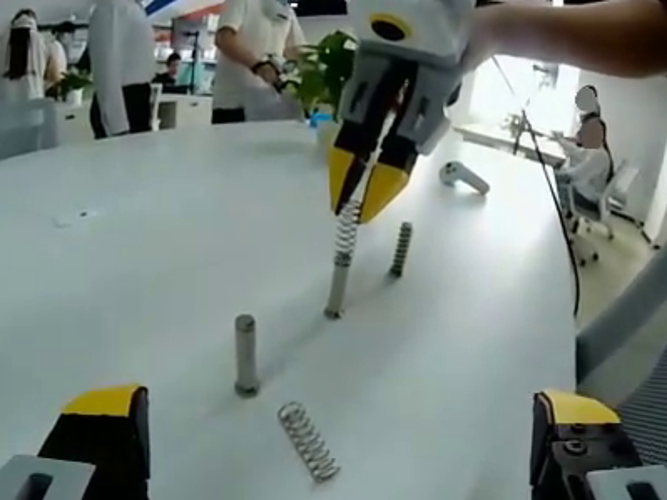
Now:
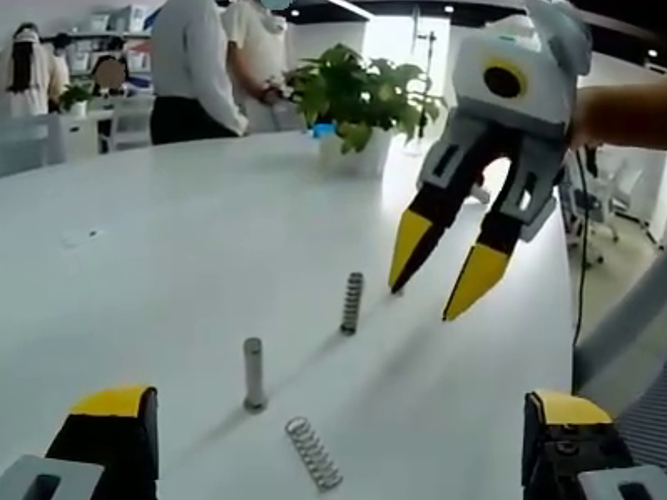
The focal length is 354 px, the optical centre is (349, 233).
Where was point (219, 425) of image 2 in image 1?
[209, 410]
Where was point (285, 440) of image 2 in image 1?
[278, 427]
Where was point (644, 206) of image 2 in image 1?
[640, 205]
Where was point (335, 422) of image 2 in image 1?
[329, 409]
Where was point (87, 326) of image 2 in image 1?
[76, 307]
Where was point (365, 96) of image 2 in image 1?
hidden
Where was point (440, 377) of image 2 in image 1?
[439, 364]
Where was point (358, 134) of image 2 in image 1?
hidden
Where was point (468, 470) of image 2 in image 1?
[469, 461]
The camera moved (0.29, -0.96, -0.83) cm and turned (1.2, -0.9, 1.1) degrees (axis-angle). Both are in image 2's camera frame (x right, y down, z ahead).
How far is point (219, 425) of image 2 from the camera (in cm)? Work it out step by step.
Match in image 1: (209, 410)
Lens distortion: too large to triangulate
Estimated depth ≈ 19.4 cm
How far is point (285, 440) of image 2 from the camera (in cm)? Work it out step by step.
Match in image 1: (278, 427)
Lens distortion: too large to triangulate
Estimated depth ≈ 19.4 cm
